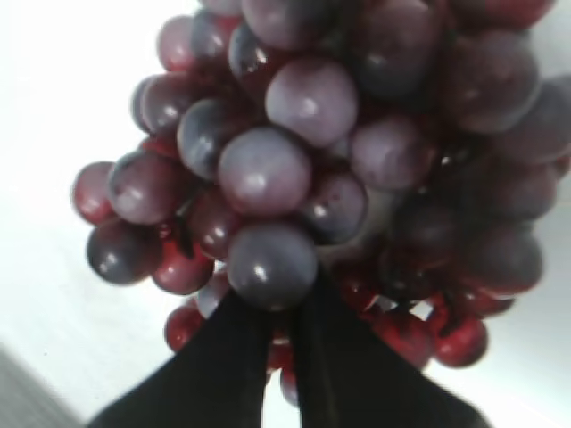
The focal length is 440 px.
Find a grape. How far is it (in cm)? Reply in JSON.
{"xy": [264, 171], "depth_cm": 8.9}
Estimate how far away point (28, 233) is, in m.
0.192
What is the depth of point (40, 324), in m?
0.200
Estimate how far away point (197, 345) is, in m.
0.077
